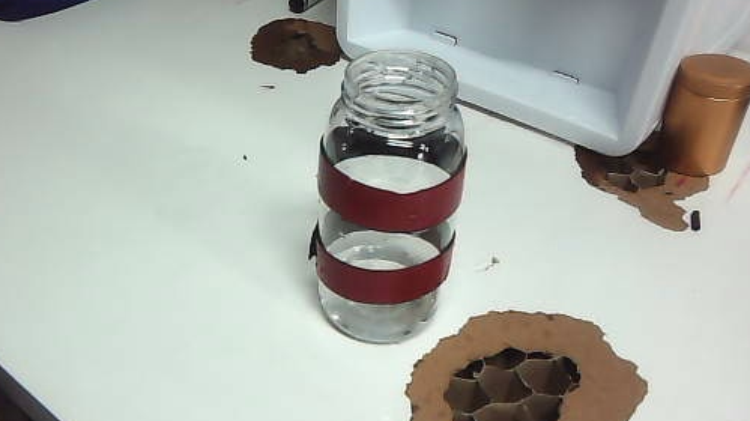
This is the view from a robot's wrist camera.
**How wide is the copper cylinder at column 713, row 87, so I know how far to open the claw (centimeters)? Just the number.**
4.5

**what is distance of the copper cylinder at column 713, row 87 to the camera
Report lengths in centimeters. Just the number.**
41.7

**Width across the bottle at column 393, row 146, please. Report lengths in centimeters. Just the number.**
6.0

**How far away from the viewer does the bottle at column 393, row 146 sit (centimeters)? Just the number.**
26.9

